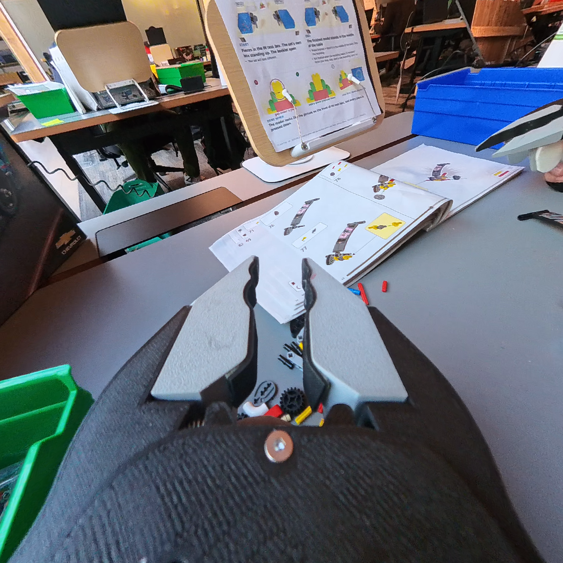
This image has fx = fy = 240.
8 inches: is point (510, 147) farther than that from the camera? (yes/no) Yes.
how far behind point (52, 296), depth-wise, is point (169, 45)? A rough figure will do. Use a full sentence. Point (169, 45) is more remote from the camera than point (52, 296) by 151 inches.
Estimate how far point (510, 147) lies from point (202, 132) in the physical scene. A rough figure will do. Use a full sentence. The direct distance between point (202, 132) and point (510, 147) works out to 87 inches.
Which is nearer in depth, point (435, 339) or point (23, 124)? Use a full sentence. Measured from the camera, the closer of point (435, 339) and point (23, 124) is point (435, 339).
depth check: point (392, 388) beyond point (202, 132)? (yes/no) No.
